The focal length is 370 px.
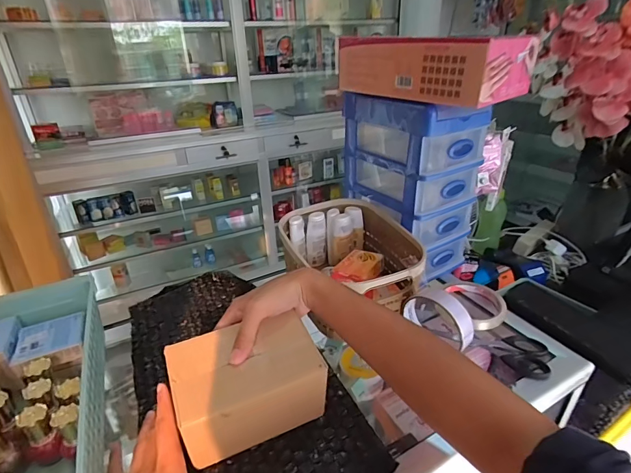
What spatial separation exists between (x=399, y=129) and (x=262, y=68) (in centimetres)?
166.4

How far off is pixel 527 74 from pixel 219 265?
1772mm

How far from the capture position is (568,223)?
1.130 meters

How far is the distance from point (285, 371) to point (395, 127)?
0.347m

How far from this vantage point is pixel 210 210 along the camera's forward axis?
1.803 m

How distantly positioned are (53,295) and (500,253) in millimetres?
1055

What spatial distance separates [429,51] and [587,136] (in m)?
0.796

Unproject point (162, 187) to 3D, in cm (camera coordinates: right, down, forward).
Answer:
(-71.0, -22.7, 170.7)

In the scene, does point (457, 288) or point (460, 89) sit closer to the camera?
point (460, 89)

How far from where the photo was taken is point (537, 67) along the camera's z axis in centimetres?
102.1

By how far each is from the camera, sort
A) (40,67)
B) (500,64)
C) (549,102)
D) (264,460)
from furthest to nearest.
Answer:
1. (40,67)
2. (549,102)
3. (500,64)
4. (264,460)

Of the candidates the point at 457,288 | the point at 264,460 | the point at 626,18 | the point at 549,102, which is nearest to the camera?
the point at 264,460

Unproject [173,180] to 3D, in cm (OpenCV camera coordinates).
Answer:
(-66.4, -25.9, 172.2)

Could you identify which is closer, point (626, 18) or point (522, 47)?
point (522, 47)

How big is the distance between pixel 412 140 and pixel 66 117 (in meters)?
1.723

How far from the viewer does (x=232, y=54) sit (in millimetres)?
1715

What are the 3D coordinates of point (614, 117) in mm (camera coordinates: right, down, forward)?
(721, -288, 892)

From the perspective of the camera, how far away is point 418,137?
471 mm

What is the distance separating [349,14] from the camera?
78.09 inches

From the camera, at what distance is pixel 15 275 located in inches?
41.56

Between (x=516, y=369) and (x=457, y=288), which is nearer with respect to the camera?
(x=516, y=369)

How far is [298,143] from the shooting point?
1.824m

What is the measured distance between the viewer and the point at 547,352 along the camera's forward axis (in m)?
0.446
